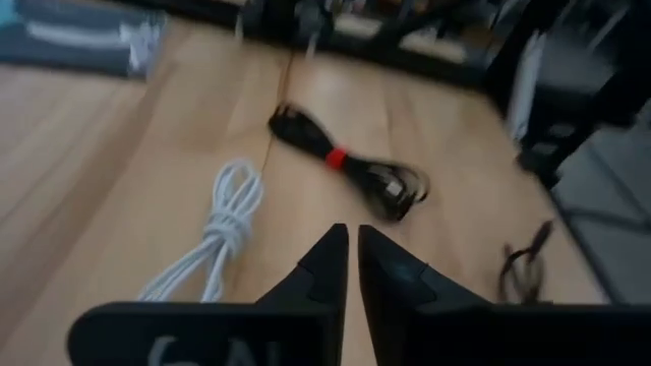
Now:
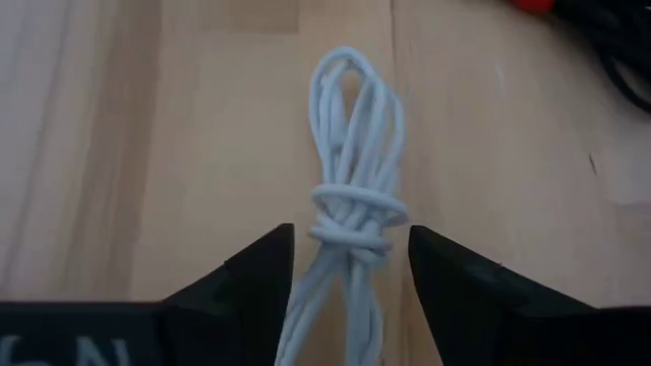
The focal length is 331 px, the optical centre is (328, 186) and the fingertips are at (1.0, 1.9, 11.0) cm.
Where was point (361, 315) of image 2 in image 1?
[218, 277]
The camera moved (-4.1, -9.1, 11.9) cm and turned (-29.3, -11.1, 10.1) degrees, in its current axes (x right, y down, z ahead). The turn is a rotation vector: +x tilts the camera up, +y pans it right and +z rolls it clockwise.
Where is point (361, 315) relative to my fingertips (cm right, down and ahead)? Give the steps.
In image 1: (218, 277)
Lens distortion: small
With the camera's turn undone = (218, 277) rotated by (29.3, 11.1, -10.1) degrees = (290, 116)
Disparity in y = 116 − 315 = -199 px
Pixels from centre = 116 − 186 = -70 px
Depth = (focal length × move down − pixels from centre × move ahead) ÷ disparity = (331 × (-9.1) − (-70) × 11.9) ÷ (-199) = (-3012.1 − (-833)) ÷ (-199) = -2179.1 ÷ (-199) = 11.0 cm
Right of the camera = (x − centre x) × depth ÷ focal length = (361 − 328) × 11.0 ÷ 331 = 1.1 cm
Down from the camera = (y − centre y) × depth ÷ focal length = (315 − 186) × 11.0 ÷ 331 = 4.3 cm
Offset = (right, down, depth) − fingertips = (1.1, 4.3, 11.0) − (1.0, 1.9, 11.0) = (0.1, 2.4, 0.0) cm
Is that point where the fingertips would close? no
